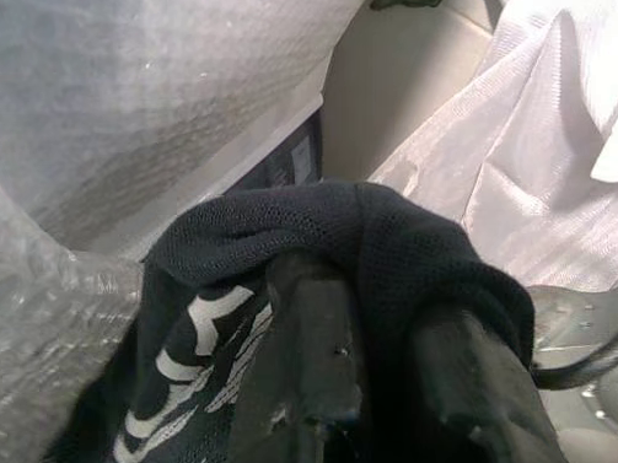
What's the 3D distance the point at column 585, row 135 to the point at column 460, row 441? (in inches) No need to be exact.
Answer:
It comes to 12 inches.
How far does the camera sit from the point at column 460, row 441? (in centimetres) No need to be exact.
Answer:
About 6 centimetres.
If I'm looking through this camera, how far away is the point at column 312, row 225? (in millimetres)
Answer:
I'd say 87 millimetres.
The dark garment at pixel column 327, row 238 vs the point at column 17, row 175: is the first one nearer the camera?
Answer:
Yes
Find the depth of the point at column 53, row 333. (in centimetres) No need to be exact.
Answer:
The depth is 14 centimetres.
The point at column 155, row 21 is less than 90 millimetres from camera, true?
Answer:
No
